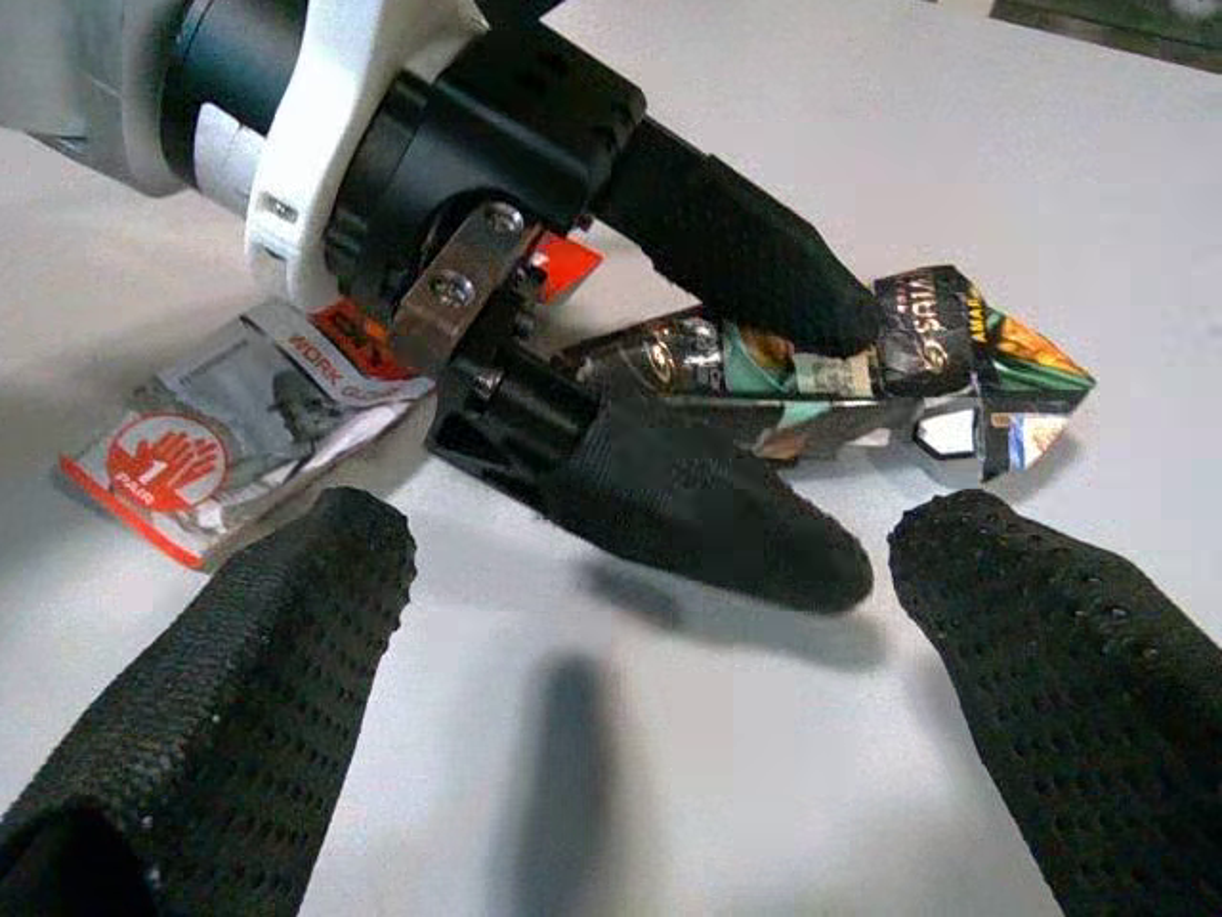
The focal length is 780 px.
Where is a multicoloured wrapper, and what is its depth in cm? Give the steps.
Pixel: (957, 377)
Opposite edges: (588, 340), (1092, 383)
Apparent size = √((1092 - 588)² + (383 - 340)²) = 506 px
Actual size ≈ 11.2 cm
Distance = focal length · actual size / apparent size = 780 · 11.2 / 506 = 17.3 cm
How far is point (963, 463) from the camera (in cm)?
17.6
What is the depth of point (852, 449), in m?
0.19
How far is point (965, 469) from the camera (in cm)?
18.1
